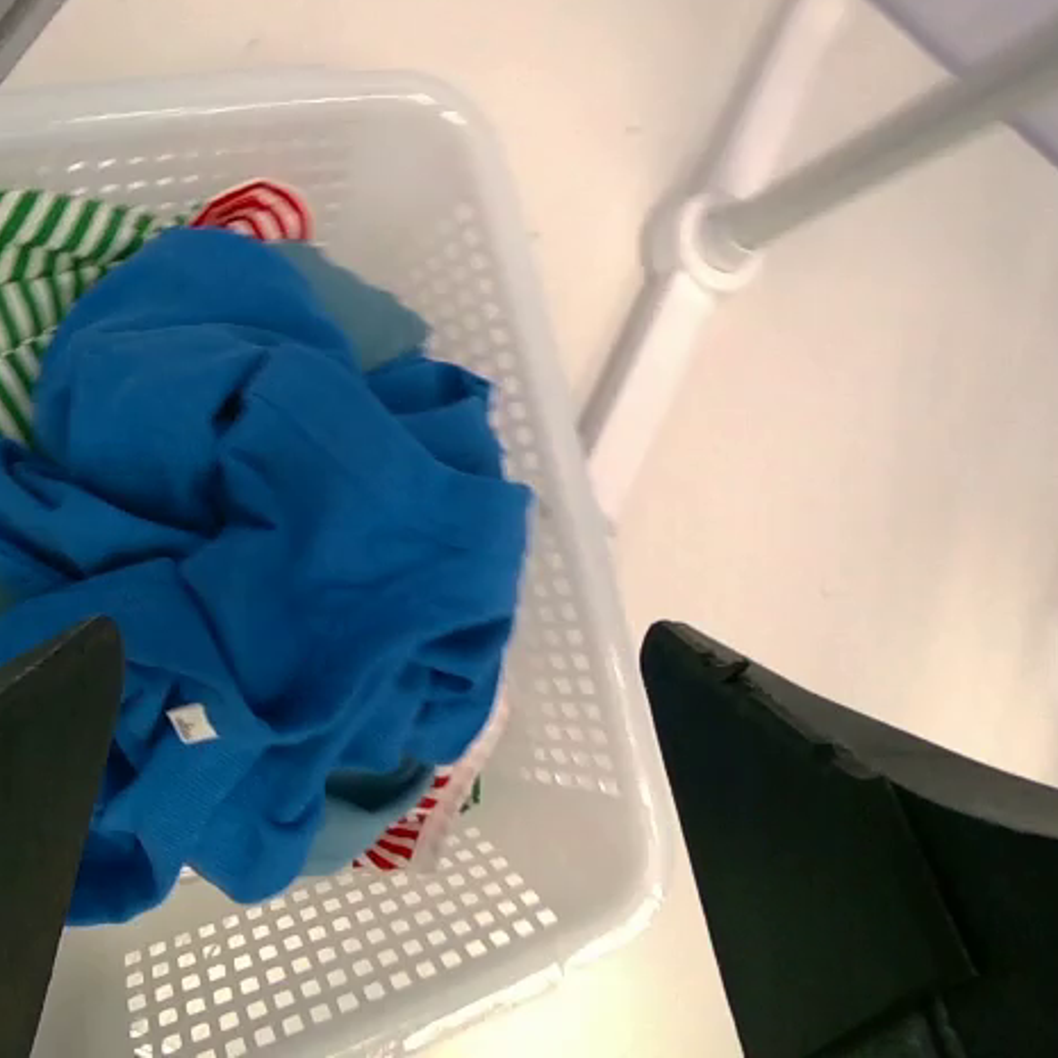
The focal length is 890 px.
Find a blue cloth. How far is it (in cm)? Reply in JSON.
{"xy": [294, 529], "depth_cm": 26.3}
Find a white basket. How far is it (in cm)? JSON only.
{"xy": [356, 961], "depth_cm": 33.5}
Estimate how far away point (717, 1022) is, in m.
0.462
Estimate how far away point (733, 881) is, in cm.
11.0
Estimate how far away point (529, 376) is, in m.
0.346
